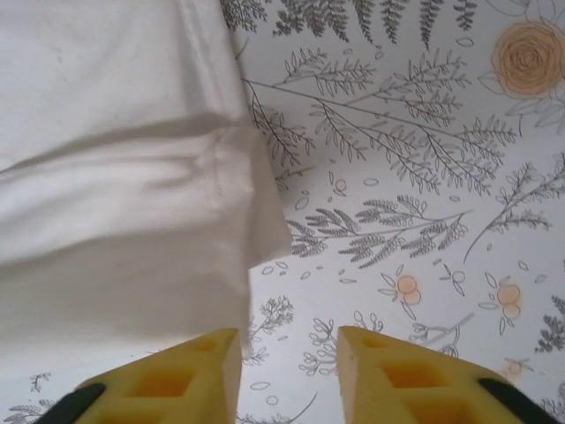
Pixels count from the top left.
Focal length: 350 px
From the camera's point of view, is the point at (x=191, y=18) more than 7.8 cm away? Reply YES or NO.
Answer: YES
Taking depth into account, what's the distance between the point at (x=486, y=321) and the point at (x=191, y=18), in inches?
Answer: Somewhere around 9.2 in.
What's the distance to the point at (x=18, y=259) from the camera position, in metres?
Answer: It's 0.191 m away.
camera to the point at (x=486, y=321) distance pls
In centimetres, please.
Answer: I'd say 19.4 cm.
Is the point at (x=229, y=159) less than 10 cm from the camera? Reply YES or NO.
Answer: NO
